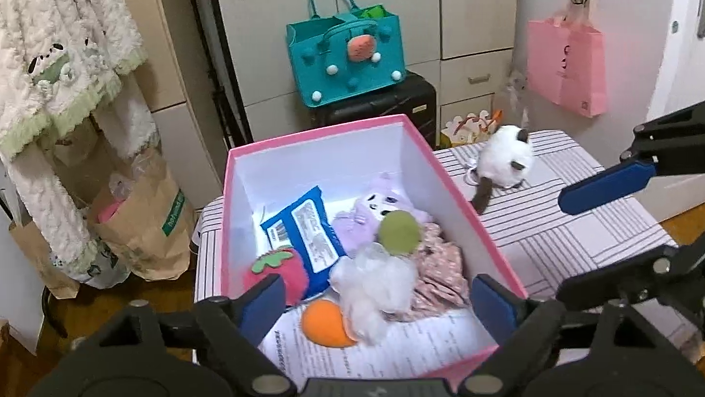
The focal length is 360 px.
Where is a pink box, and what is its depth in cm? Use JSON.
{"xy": [340, 159], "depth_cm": 42.3}
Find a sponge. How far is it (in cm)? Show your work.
Position in the image: (399, 229)
Edge pixels: (377, 234), (419, 230)
Apparent size = sqrt((419 - 377)^2 + (234 - 230)^2) = 42 px
True size ≈ 4.1 cm
Distance from the camera = focal length * true size / apparent size = 360 * 4.1 / 42 = 35.1 cm
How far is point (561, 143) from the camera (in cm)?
54.5
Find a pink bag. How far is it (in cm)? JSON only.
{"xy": [566, 51], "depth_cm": 96.2}
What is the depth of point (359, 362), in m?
0.299
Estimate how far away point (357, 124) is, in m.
0.402
